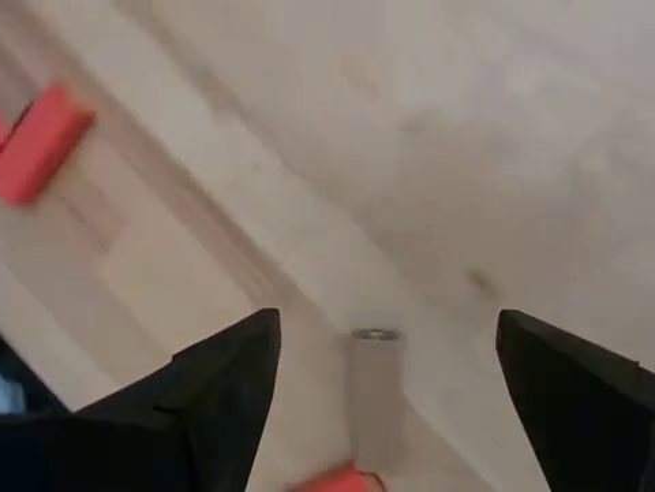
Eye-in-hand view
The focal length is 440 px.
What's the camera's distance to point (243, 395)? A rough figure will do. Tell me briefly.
The z-distance from the camera to point (243, 395) is 8 cm.
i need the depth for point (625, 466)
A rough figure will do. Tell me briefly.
Point (625, 466) is at a depth of 6 cm.
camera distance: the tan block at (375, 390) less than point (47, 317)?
Yes
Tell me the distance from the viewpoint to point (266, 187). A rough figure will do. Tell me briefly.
Measured from the camera, point (266, 187) is 24 cm away.
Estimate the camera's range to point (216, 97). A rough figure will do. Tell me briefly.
Seen from the camera, point (216, 97) lies at a depth of 24 cm.
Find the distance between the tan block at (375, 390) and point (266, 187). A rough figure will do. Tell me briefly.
Straight-line distance, the tan block at (375, 390) to point (266, 187): 12 cm.
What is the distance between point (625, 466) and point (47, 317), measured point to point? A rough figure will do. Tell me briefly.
The real-world distance between point (625, 466) and point (47, 317) is approximately 33 cm.
